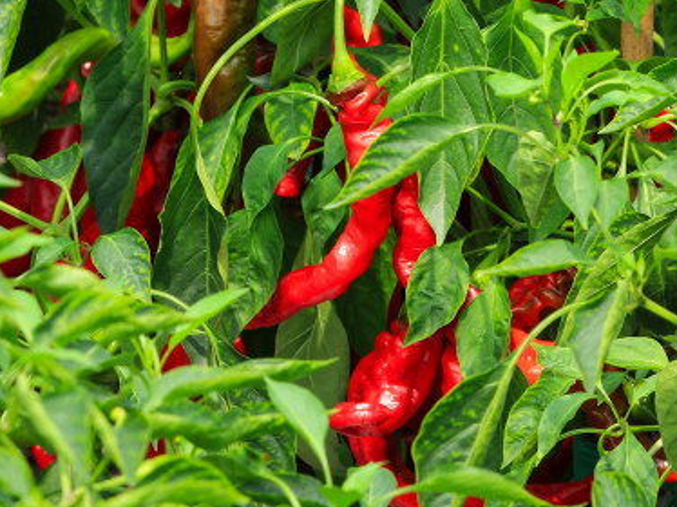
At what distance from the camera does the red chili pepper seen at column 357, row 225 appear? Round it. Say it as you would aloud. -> one hundred four centimetres
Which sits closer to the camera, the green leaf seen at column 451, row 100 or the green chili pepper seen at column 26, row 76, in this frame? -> the green leaf
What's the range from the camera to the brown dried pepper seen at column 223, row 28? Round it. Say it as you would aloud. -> one hundred eight centimetres
